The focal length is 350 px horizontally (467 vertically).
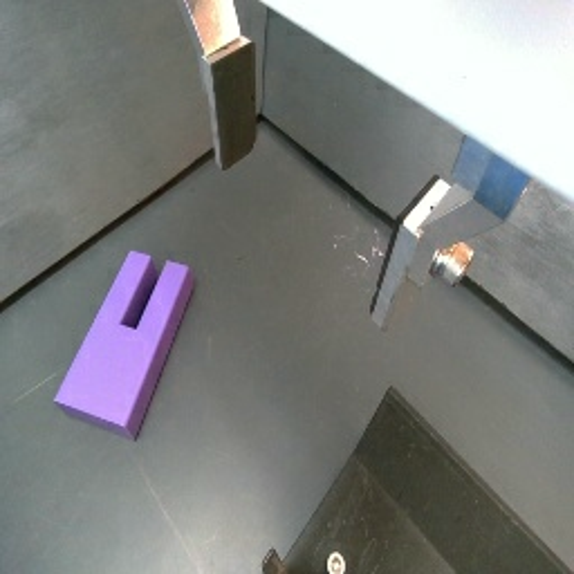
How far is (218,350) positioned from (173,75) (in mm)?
210

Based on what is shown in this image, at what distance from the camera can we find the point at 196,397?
24.5 cm

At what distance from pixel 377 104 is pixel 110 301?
0.26 meters

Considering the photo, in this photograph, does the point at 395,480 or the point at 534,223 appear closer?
the point at 395,480

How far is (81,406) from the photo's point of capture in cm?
22.1

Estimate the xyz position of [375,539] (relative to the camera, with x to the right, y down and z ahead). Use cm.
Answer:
(5.5, 10.7, 19.9)

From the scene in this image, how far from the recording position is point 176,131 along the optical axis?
0.34 metres

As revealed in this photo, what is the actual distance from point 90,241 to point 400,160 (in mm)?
281

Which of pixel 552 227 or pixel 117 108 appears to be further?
pixel 117 108

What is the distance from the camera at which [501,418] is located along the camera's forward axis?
239mm

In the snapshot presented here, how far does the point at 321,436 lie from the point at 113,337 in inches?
6.00

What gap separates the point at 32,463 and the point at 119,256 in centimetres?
13.4

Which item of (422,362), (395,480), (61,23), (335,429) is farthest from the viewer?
(61,23)

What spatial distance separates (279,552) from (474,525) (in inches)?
4.23

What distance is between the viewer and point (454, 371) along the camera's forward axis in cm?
25.6

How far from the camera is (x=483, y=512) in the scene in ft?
0.60

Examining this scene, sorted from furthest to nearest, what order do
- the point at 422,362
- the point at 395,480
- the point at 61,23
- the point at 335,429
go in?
the point at 61,23
the point at 422,362
the point at 335,429
the point at 395,480

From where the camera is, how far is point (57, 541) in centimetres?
20.5

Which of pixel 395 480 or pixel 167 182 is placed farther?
pixel 167 182

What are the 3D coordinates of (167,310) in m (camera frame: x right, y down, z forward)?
(-0.082, 0.011, 0.256)

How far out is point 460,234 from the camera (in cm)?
10.1

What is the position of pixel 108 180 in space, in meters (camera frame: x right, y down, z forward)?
(-0.152, -0.073, 0.310)

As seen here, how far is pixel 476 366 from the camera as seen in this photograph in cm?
25.7
